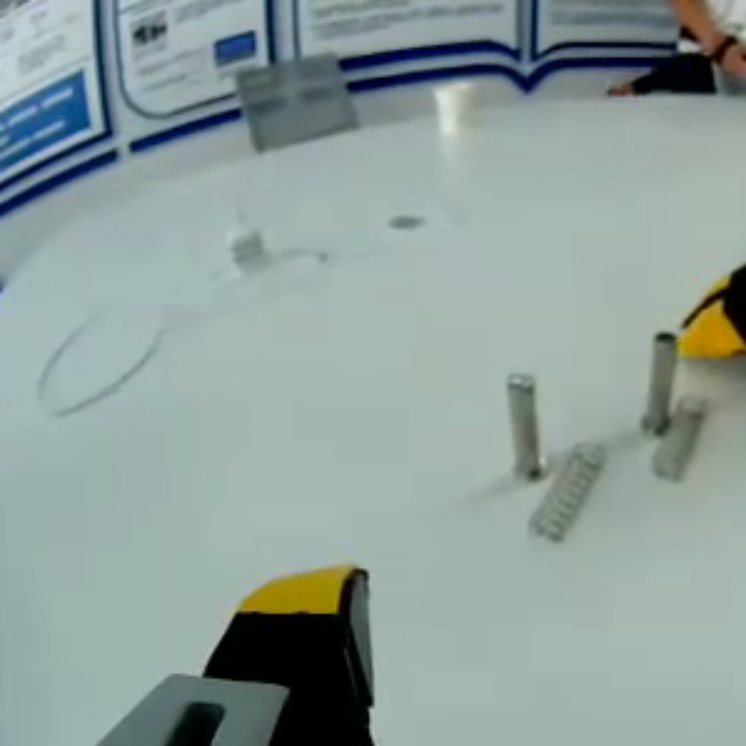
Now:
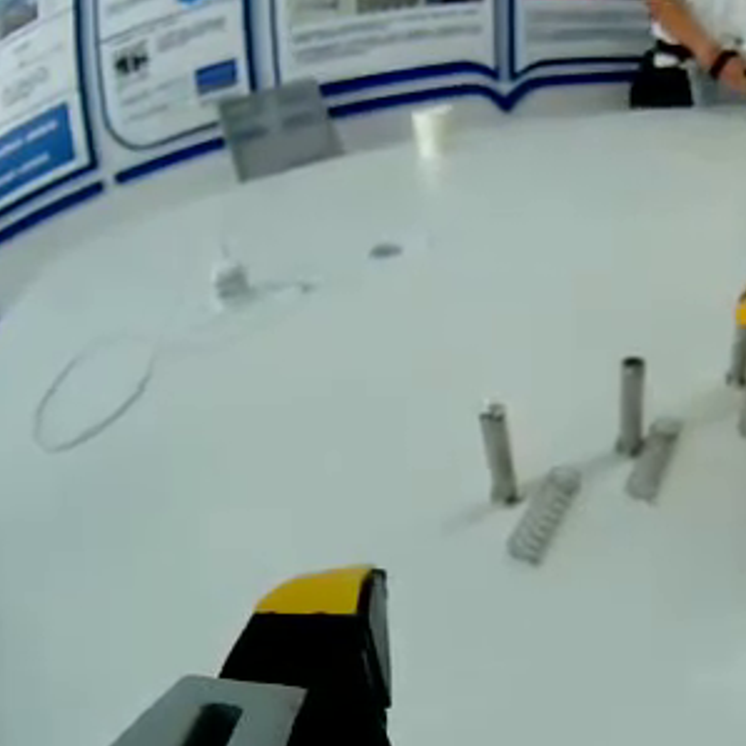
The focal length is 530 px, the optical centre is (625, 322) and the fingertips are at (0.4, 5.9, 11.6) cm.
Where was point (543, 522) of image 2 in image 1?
[568, 499]
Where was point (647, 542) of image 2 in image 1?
[671, 523]
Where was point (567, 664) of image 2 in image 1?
[589, 647]
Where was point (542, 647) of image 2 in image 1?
[564, 628]
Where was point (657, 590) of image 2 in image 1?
[682, 572]
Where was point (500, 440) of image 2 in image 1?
[527, 412]
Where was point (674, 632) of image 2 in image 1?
[698, 616]
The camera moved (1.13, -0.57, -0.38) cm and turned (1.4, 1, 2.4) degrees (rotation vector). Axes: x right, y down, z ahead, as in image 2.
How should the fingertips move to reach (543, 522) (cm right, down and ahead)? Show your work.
In image 1: (568, 499)
Lens distortion: too large to triangulate
Estimated depth: about 23.7 cm
Right of the camera: about -3.9 cm
Down from the camera: about 9.5 cm
Offset = (right, down, depth) - fingertips = (-3.9, 9.5, 23.7) - (0.4, 5.9, 11.6) = (-4.3, 3.6, 12.1) cm
Would the fingertips close on that exact spot? no
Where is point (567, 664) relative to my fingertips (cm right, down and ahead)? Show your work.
In image 1: (589, 647)
Lens distortion: too large to triangulate
Estimated depth: about 17.7 cm
Right of the camera: about -2.3 cm
Down from the camera: about 13.5 cm
Offset = (right, down, depth) - fingertips = (-2.3, 13.5, 17.7) - (0.4, 5.9, 11.6) = (-2.7, 7.6, 6.1) cm
Would the fingertips close on that exact spot? no
